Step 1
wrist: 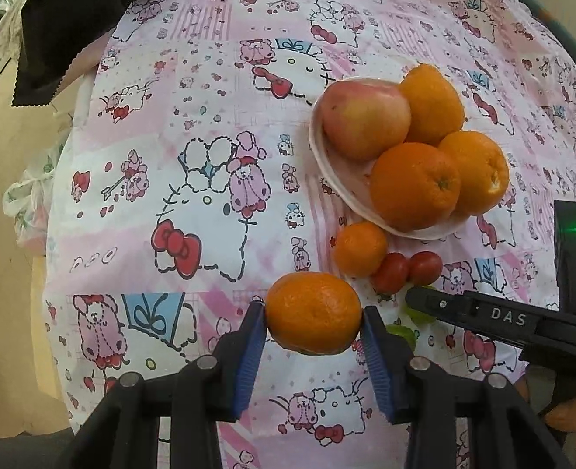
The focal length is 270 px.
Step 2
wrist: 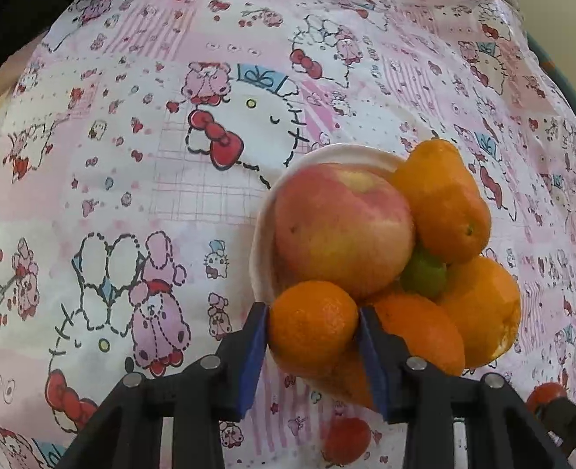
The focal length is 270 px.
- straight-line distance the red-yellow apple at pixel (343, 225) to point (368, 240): 1.3 cm
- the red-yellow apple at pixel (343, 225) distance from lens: 11.9 cm
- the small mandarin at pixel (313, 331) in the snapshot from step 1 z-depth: 10.6 cm
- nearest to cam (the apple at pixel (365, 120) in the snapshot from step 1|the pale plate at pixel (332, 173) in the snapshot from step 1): the apple
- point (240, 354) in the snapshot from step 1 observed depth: 8.2 cm
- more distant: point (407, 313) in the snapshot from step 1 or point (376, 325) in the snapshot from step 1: point (407, 313) in the snapshot from step 1
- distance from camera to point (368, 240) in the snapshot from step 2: 11.8 cm
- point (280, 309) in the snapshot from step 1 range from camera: 11.2 cm
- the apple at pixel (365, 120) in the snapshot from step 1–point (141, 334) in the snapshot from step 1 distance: 24.2 cm
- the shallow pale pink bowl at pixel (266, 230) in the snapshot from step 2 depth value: 15.8 cm
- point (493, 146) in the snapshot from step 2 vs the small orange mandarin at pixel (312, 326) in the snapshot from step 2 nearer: the small orange mandarin at pixel (312, 326) in the snapshot from step 2
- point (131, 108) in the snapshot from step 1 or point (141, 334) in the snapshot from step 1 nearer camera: point (141, 334) in the snapshot from step 1
